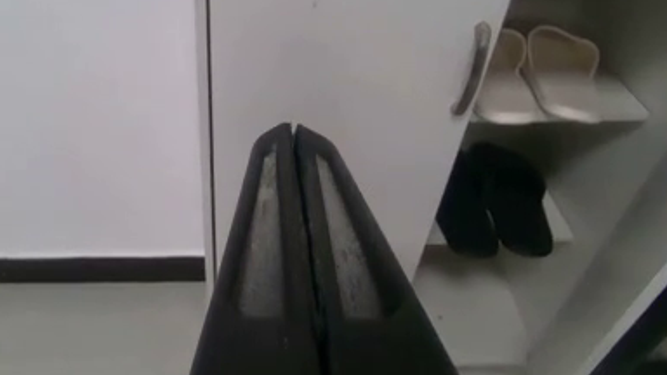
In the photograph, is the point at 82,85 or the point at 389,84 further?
the point at 82,85

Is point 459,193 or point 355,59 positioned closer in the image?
point 355,59

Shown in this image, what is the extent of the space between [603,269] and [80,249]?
2.962ft

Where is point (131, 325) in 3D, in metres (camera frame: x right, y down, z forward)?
(-0.401, 0.274, 1.098)

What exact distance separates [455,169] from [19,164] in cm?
73.5

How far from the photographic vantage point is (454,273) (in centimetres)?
113.4

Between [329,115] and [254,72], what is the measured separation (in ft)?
0.309

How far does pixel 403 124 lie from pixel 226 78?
195 mm

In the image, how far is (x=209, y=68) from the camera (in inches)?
19.71

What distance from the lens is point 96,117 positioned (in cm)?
88.2

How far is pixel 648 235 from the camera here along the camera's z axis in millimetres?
791

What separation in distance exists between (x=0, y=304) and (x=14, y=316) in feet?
0.141

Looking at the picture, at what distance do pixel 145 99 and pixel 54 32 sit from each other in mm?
169

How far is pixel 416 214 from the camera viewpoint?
71.5cm

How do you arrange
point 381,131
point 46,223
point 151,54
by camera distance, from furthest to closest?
point 46,223, point 151,54, point 381,131

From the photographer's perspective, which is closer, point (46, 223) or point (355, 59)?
point (355, 59)

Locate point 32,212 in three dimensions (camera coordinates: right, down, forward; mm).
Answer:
(-563, 48, 1002)

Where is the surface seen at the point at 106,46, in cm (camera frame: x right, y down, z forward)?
(-33.4, -21.0, 80.1)

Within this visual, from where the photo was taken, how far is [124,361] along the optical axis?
105.2 centimetres

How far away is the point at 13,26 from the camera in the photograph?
0.754 m

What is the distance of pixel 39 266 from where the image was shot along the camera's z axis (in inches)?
42.74

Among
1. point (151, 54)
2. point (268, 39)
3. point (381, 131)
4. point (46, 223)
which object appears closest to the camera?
point (268, 39)

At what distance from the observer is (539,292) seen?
102.6 centimetres
